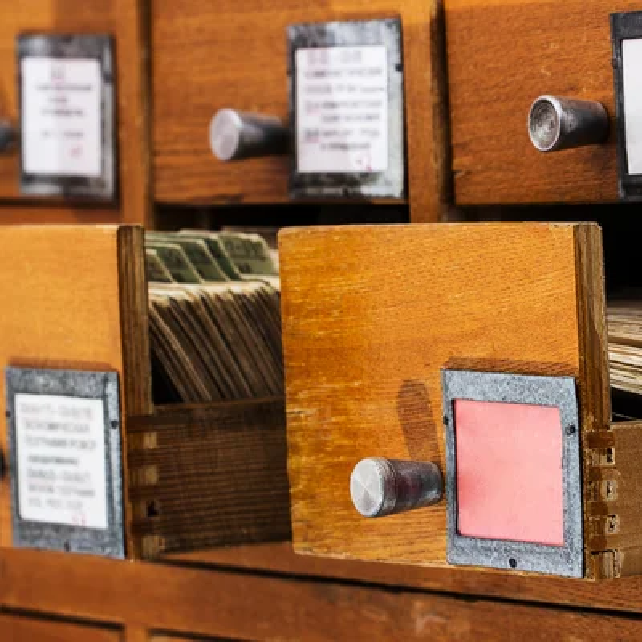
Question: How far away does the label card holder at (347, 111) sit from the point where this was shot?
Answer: ~118.6 cm

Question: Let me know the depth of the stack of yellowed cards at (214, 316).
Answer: ~114.1 cm

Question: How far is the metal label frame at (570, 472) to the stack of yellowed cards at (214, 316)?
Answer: ~22.9 cm

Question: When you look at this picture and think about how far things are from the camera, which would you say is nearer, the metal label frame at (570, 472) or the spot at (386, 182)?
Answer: the metal label frame at (570, 472)

